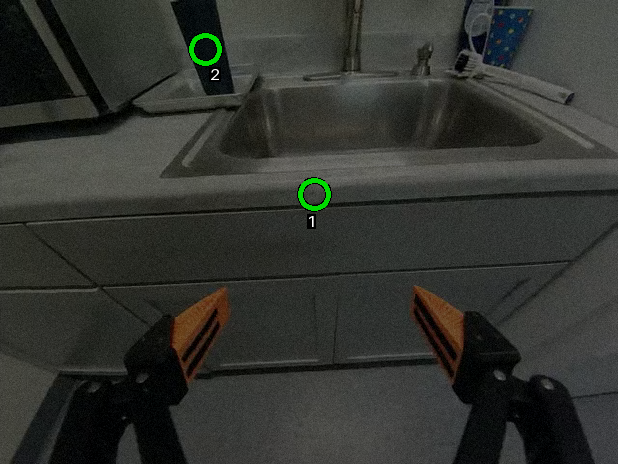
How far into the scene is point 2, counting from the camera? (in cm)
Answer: 47
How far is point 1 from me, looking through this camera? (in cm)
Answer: 30
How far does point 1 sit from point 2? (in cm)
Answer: 45
